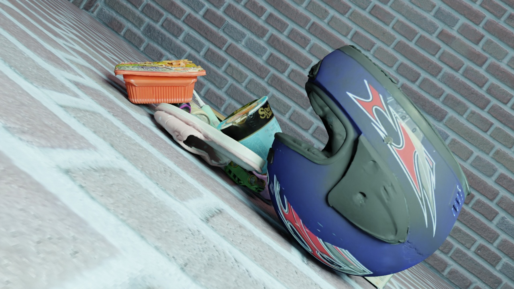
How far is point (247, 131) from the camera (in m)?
0.64
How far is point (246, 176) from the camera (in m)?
0.66
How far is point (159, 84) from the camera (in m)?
0.70
